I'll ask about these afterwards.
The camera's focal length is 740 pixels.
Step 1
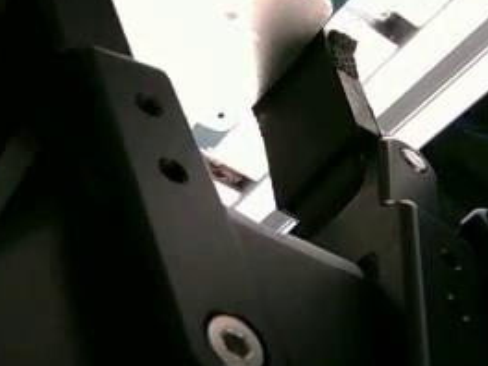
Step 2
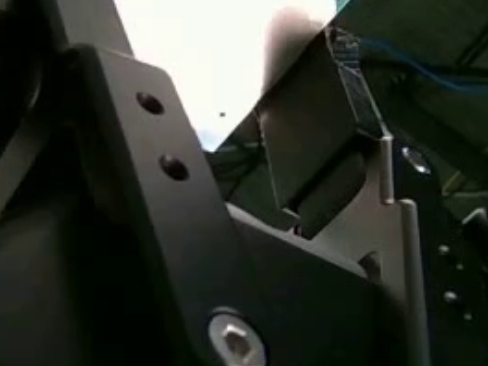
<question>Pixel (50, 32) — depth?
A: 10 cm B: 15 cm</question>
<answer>A: 10 cm</answer>
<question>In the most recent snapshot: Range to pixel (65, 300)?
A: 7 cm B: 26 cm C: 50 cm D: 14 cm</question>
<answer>A: 7 cm</answer>
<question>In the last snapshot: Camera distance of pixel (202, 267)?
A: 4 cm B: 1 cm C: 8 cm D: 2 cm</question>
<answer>C: 8 cm</answer>
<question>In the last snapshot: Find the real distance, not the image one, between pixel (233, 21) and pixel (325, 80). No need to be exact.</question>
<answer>2 cm</answer>
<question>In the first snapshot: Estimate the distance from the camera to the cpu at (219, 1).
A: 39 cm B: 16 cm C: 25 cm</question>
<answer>B: 16 cm</answer>
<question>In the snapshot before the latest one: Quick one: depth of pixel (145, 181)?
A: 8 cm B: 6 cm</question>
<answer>A: 8 cm</answer>
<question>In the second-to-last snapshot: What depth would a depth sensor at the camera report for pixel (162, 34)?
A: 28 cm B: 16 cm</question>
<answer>B: 16 cm</answer>
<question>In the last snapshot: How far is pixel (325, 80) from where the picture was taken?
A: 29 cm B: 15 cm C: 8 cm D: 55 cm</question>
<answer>B: 15 cm</answer>
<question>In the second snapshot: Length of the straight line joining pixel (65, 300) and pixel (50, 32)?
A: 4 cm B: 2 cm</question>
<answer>A: 4 cm</answer>
